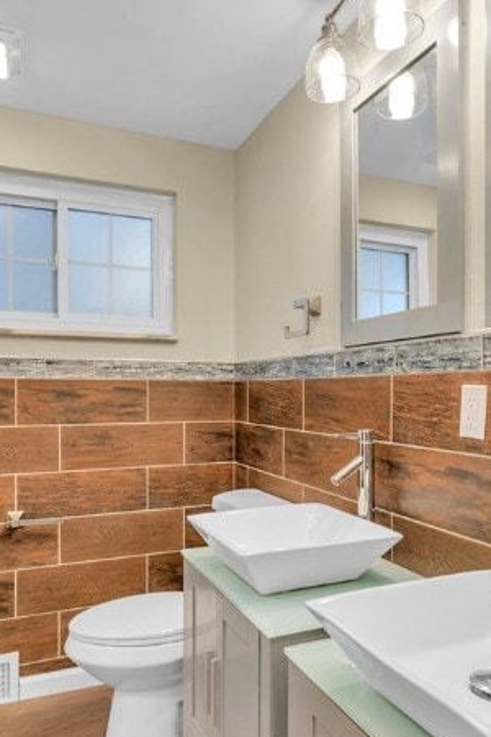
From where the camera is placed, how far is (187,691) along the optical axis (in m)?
1.61

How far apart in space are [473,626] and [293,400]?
1.21 metres

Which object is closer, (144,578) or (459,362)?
(459,362)

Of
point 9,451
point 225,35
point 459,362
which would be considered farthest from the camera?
point 9,451

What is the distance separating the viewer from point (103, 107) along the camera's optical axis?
8.05 feet

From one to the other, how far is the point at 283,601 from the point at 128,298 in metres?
1.82

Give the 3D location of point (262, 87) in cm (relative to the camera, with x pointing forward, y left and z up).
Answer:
(229, -7, 109)

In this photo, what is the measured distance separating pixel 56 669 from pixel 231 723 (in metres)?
1.44

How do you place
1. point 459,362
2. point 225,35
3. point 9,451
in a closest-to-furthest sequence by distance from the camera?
point 459,362 → point 225,35 → point 9,451

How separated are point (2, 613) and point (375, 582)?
1.69 metres

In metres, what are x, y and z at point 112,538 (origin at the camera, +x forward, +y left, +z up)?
(2.51, 0.57, -0.74)

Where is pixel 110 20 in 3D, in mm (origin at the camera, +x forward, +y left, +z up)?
(1918, 425, 1107)

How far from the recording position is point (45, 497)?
95.0 inches

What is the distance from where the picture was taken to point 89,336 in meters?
2.53

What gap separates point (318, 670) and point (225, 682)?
49cm

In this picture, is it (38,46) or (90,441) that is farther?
(90,441)

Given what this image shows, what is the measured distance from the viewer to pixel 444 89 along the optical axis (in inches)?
55.1

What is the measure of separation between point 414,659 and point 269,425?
144 centimetres

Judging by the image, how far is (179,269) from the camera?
273 centimetres

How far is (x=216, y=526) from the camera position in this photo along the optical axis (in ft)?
5.10

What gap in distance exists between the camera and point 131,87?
90.8 inches

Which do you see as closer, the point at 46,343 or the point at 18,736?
the point at 18,736

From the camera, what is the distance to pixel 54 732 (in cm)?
210
